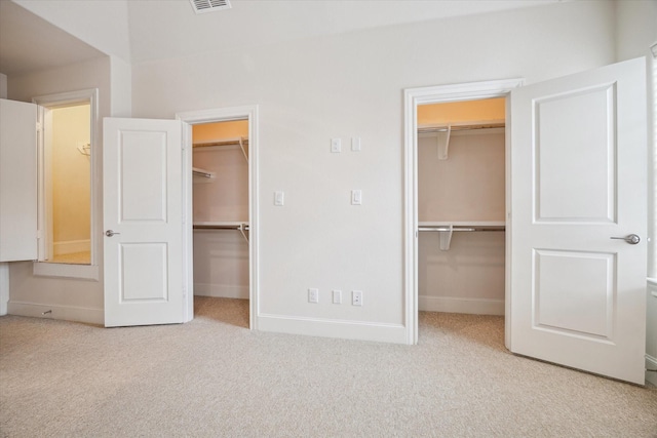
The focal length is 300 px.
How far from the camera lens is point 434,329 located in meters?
2.78

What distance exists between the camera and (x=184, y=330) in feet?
9.06

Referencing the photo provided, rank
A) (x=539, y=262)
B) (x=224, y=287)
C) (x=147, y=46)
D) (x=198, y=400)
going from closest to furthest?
1. (x=198, y=400)
2. (x=539, y=262)
3. (x=147, y=46)
4. (x=224, y=287)

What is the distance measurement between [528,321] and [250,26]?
132 inches

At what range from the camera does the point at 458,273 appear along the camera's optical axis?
334 cm

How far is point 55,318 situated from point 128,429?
8.45 ft

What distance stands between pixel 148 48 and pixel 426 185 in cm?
325

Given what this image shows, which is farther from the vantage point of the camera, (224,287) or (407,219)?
(224,287)

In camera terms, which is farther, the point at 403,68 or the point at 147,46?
the point at 147,46

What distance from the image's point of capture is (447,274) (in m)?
3.38

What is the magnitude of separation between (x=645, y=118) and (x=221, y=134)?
4119 millimetres

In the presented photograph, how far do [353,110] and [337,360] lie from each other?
6.62 ft

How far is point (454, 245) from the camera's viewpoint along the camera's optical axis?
11.0 feet

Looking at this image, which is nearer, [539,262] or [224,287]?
[539,262]

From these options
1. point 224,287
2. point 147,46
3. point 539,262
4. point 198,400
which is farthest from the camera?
point 224,287

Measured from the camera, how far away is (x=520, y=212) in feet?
7.31

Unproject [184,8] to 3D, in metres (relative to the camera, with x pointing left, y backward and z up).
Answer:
(1.31, -2.72, 1.92)

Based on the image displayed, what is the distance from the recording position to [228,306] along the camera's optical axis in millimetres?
3570

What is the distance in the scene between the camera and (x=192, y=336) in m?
2.61

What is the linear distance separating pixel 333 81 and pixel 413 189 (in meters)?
1.18

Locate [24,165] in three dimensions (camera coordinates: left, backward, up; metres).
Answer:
(3.16, -3.11, 0.55)

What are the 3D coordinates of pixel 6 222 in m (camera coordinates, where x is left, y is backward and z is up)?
(3.28, -3.05, -0.03)

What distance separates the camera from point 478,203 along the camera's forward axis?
3.29m
